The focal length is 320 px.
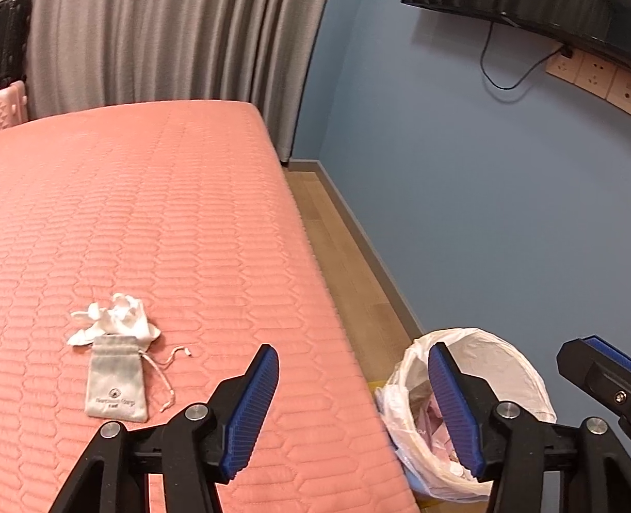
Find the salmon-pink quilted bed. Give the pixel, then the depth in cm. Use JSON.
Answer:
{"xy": [142, 240], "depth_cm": 45.4}

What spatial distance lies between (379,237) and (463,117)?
0.595 metres

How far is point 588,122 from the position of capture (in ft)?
1.347

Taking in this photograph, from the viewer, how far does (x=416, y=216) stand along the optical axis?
100.6 cm

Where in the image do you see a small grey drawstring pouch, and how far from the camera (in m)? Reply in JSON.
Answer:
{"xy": [115, 380], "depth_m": 0.278}

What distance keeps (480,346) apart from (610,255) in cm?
33.3

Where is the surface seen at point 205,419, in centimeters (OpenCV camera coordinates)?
(-3.1, 4.3, 7.4)

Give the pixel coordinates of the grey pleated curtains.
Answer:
[166,21]

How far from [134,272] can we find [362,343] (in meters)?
0.778

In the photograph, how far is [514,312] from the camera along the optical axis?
0.646m

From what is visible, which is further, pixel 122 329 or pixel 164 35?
pixel 164 35

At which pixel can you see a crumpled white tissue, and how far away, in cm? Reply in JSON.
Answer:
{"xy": [115, 319], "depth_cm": 31.2}

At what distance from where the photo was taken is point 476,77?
2.230ft

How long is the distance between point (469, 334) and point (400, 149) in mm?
818

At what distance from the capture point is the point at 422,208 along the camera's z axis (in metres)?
0.972

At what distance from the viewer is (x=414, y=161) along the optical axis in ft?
3.249

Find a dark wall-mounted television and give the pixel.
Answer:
[579, 2]

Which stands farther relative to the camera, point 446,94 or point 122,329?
point 446,94

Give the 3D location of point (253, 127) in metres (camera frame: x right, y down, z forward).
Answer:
(-0.197, -0.391, 0.900)

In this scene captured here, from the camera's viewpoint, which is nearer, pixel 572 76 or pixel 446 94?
pixel 572 76

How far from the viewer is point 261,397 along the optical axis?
3.79 inches

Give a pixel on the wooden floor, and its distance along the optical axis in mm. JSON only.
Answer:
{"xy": [348, 265], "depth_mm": 1283}

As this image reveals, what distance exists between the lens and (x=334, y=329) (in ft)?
1.347
